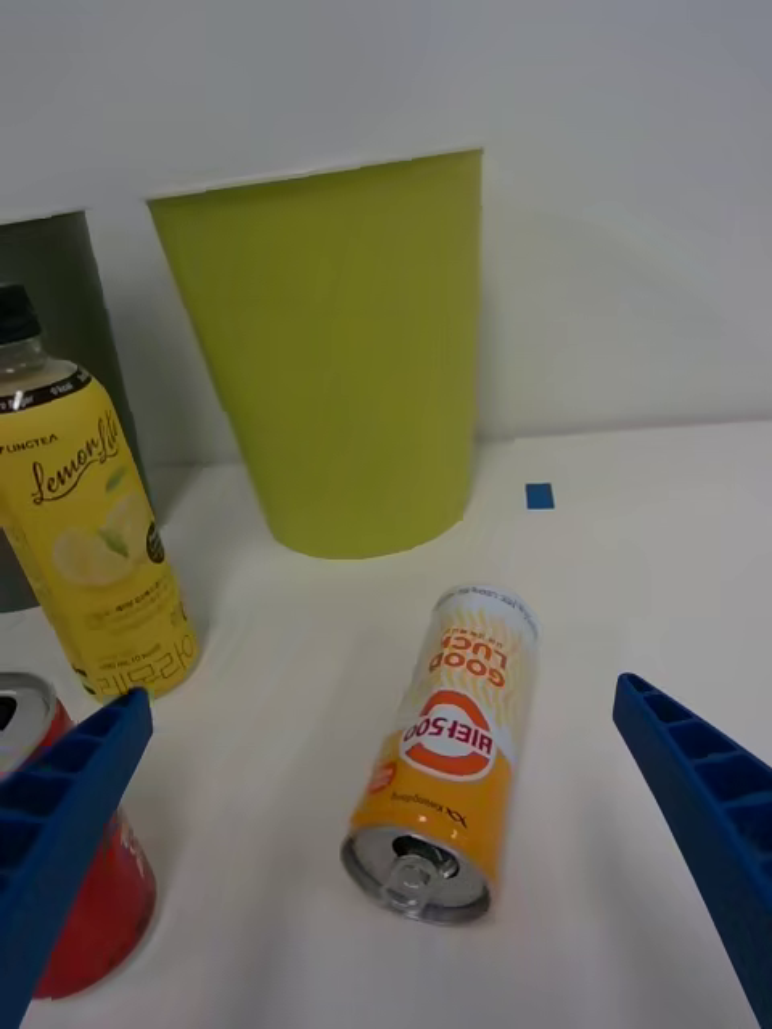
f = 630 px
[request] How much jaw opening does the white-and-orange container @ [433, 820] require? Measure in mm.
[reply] Around 46 mm.
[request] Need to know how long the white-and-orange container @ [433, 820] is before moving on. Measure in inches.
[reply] Around 5.3 in.
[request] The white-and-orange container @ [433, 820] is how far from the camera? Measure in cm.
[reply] Around 19.6 cm.
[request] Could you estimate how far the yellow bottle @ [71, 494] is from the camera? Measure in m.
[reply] Around 0.268 m.
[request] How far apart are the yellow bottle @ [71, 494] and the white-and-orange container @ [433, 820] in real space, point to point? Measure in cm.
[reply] Around 19.5 cm.
